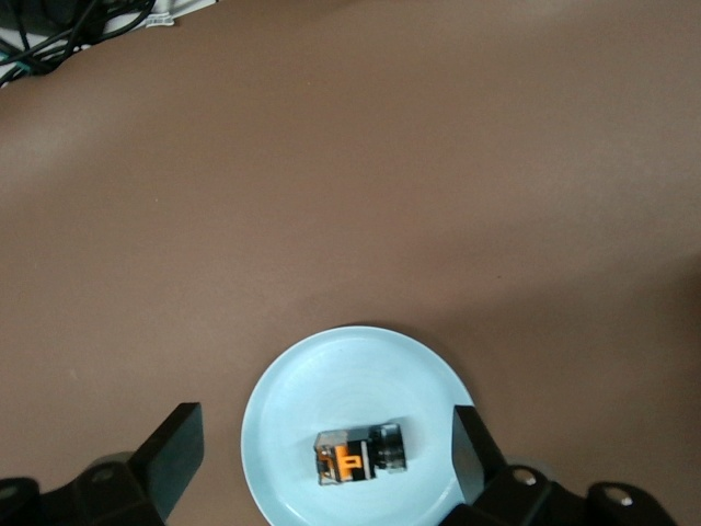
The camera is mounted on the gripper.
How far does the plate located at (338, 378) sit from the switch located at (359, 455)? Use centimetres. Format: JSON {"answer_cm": 6.0}
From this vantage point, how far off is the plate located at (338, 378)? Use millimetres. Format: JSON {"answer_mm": 341}
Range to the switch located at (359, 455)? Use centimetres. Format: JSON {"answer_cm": 30.7}
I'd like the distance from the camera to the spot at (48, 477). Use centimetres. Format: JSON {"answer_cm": 35.7}
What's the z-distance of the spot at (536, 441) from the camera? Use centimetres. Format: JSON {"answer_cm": 33.3}
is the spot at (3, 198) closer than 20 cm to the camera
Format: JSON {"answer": false}
